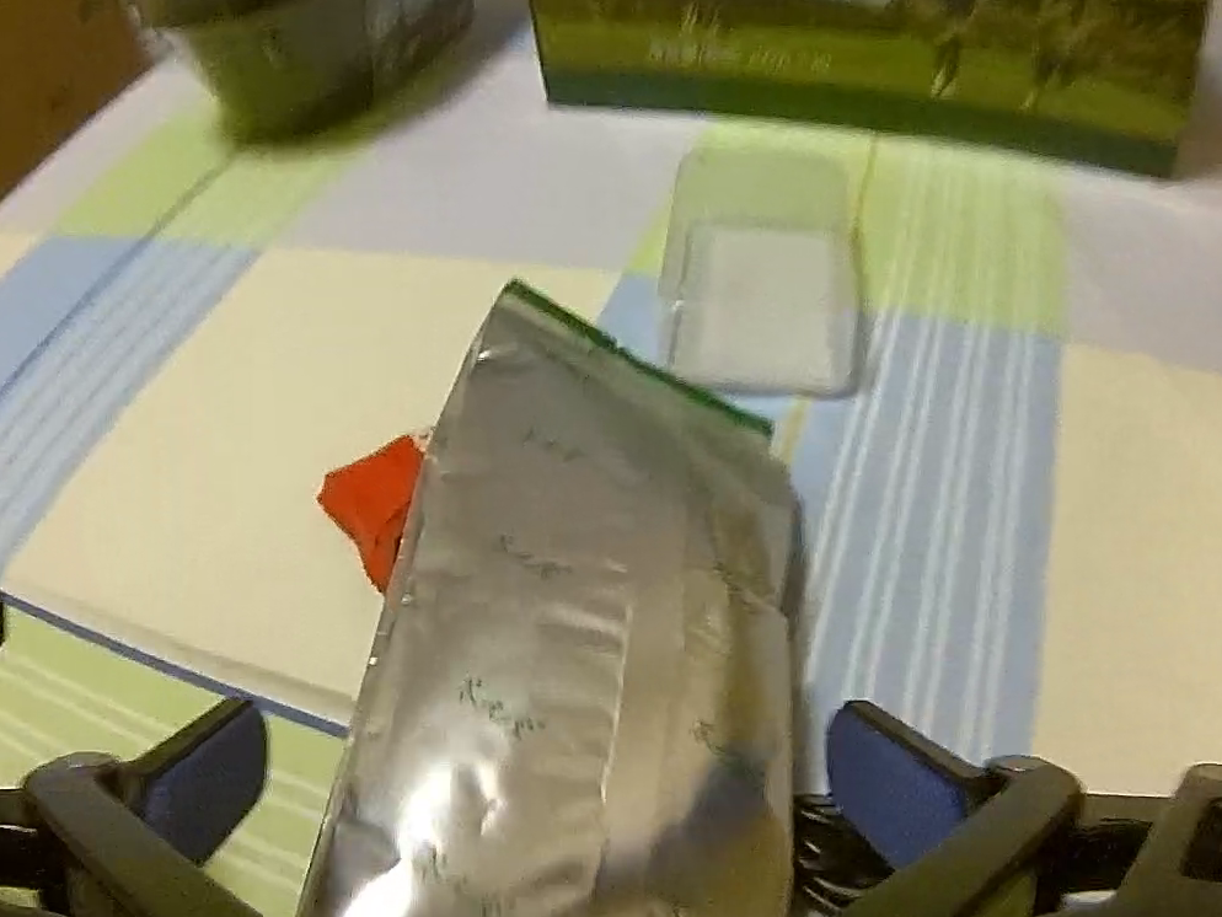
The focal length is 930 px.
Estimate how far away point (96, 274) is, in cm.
35.5
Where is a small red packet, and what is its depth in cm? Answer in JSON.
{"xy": [366, 495], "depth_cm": 23.0}
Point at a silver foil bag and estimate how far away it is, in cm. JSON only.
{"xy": [564, 778], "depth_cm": 14.4}
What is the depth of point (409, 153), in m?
0.374
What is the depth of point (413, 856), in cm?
13.5
